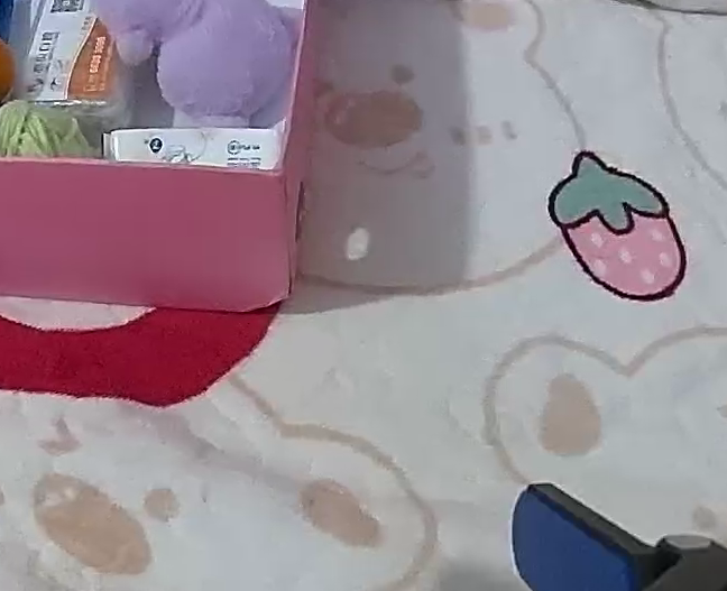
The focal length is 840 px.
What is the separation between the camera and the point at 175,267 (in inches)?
12.92

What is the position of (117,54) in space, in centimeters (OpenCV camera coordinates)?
(-11.8, -11.9, 38.8)

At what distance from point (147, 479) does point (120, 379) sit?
0.052 m

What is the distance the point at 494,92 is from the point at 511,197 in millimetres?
65

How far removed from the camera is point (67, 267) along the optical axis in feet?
1.093

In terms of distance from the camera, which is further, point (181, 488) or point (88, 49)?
point (88, 49)

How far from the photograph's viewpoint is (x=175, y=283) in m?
0.339

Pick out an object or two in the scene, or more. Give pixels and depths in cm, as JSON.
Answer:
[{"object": "pink box", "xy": [9, 234], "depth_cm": 30.9}, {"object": "purple plush", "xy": [205, 38], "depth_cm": 38.1}, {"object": "bear-print blanket", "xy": [346, 414], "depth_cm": 34.2}]

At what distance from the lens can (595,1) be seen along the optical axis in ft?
1.510

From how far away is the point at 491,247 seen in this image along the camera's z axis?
386 millimetres

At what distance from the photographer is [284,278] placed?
0.334 m

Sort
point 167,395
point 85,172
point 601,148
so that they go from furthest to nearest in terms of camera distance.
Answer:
point 601,148 > point 167,395 > point 85,172

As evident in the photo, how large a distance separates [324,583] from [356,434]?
0.064m

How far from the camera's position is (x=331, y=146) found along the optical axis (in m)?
0.410

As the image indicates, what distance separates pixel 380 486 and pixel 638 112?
243 mm

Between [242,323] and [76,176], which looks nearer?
[76,176]

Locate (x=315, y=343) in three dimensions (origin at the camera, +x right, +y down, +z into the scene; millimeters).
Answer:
(-20, 20, 358)

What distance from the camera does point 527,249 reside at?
0.386m
